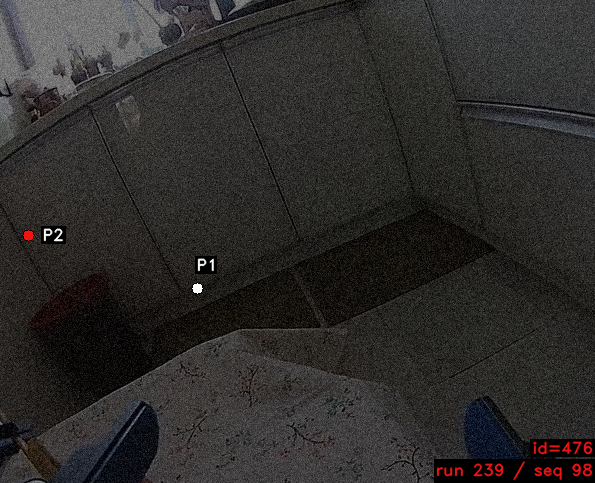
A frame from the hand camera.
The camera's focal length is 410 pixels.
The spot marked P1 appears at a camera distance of 126.0 centimeters.
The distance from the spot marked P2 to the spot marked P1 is 58.8 centimeters.
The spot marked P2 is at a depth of 107.0 centimeters.
